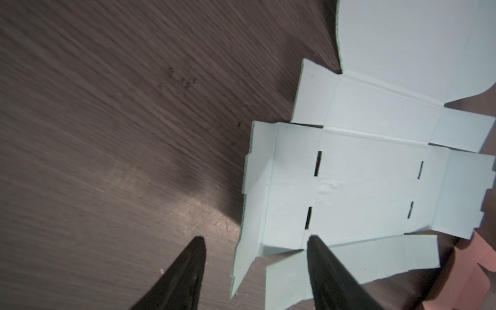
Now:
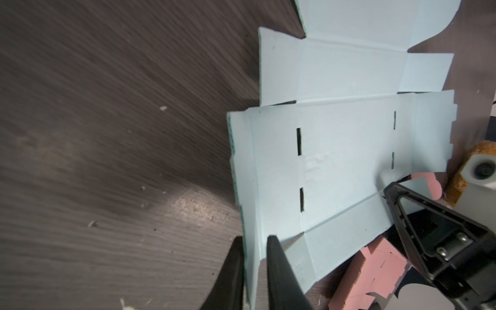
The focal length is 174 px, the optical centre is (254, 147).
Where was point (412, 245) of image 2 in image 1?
moved
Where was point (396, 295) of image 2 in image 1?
out of view
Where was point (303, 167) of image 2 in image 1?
moved
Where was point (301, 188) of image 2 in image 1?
moved
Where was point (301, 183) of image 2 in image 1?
moved
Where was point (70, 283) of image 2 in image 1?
out of view
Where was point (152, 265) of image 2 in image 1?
out of view
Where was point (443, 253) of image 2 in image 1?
out of view
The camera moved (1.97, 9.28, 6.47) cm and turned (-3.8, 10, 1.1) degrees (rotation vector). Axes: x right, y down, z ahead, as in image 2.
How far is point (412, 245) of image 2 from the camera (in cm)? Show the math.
Match in image 1: it moved, so can't triangulate
Estimated depth ≈ 17.2 cm
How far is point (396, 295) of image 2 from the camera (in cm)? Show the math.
Match in image 1: out of view, so can't triangulate
Estimated depth ≈ 60.3 cm
